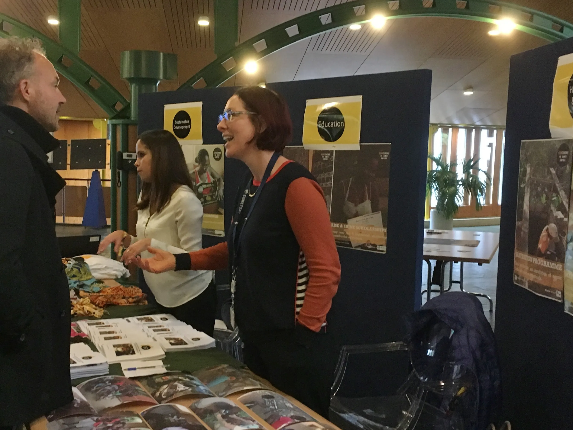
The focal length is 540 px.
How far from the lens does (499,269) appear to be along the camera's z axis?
2151 millimetres

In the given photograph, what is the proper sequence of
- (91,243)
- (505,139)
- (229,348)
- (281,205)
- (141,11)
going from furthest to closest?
(141,11)
(91,243)
(229,348)
(505,139)
(281,205)

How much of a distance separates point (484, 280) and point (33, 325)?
7.77 meters

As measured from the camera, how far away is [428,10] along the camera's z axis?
14.1 ft

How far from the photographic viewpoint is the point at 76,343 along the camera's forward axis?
74.9 inches

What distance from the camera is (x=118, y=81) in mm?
9050

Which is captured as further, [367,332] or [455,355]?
[367,332]

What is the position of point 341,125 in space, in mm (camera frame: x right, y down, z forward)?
(251, -415, 2532)

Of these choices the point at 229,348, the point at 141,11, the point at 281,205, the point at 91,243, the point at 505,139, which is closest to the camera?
the point at 281,205

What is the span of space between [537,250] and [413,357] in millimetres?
573

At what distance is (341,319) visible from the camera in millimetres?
2601

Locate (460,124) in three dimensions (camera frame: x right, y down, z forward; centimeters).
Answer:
(462, -240, 1480)

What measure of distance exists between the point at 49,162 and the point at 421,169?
1503mm

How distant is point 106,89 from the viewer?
4254mm

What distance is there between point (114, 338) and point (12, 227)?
0.97m

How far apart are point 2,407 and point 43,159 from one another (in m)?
0.56

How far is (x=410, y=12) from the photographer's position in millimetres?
4232

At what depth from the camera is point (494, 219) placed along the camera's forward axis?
16.0 meters

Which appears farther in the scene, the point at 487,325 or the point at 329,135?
the point at 329,135

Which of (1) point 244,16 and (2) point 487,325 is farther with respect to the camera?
(1) point 244,16

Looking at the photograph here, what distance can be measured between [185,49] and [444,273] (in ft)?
14.9

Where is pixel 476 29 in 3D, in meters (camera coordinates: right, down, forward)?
(2.35, -2.30, 6.90)

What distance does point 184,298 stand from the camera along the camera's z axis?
8.54ft
